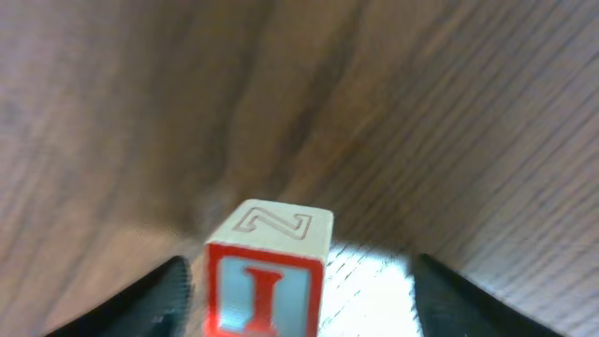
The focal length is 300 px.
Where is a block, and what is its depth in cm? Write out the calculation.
Pixel: (267, 246)
Opposite edges: (207, 268), (324, 268)
Size in pixels = 324 - 207 = 117 px
Actual size: about 2.9 cm
Depth = focal length * actual size / size in pixels = 300 * 2.9 / 117 = 7.4 cm
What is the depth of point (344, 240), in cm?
9.9
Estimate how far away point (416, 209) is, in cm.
9.3
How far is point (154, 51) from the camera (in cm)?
9.6
